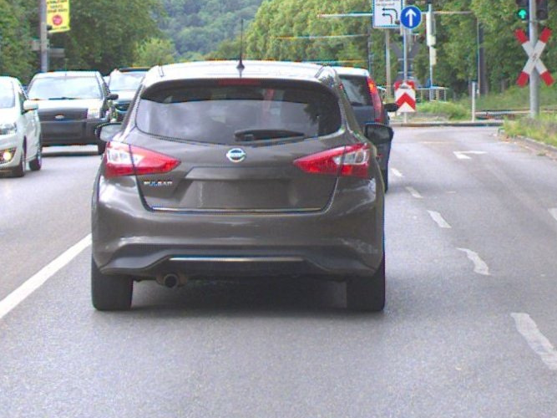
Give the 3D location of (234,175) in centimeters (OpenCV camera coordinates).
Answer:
(-25, -19, 1632)

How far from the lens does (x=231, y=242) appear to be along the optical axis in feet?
53.2

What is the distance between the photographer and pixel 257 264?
53.2 ft

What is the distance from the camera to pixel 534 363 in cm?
1447

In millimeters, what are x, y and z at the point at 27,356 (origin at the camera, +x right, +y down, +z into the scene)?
(-1296, 755, 14840)

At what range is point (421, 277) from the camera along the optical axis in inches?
794

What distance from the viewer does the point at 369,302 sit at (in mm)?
16770

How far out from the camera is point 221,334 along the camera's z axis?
52.0ft

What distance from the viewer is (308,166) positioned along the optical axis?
16300 millimetres

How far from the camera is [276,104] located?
16.7 metres

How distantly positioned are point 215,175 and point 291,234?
1.86ft

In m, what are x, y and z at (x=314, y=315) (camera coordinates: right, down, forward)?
(0.21, 0.63, 17.06)

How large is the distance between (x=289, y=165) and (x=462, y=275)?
4282 millimetres

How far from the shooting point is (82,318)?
1702 cm
